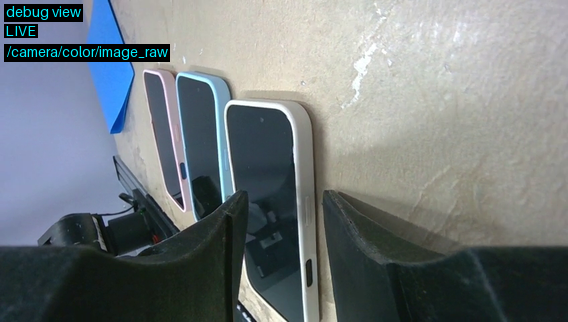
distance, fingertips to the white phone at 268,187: 0.029 meters
